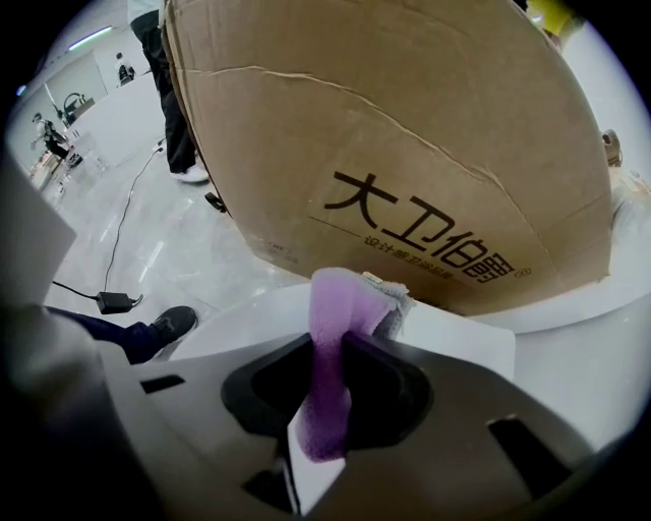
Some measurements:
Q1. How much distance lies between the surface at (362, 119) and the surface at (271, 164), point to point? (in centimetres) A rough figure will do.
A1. Looks like 12 cm.

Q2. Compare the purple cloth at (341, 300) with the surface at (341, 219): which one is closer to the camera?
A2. The nearer one is the purple cloth at (341, 300).

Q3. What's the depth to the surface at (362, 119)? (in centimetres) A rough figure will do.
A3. It's roughly 10 cm from the lens.

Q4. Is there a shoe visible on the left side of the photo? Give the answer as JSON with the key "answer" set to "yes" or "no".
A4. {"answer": "yes"}

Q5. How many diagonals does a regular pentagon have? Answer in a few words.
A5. Five diagonals

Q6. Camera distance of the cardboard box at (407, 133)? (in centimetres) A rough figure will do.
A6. Close to 10 cm.

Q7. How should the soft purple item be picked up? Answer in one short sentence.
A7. Pinch it gently between the gripper's jaws and lift it slowly.

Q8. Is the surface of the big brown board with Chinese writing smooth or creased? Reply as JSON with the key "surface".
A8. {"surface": "creased"}

